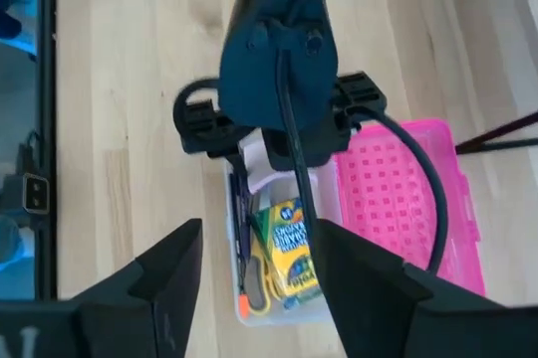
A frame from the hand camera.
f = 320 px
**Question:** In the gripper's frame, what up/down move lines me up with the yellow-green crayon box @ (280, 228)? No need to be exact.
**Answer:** Down: 12 centimeters

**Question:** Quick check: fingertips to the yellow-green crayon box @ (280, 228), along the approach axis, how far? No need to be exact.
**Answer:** 23 centimeters

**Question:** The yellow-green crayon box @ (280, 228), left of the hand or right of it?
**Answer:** Right

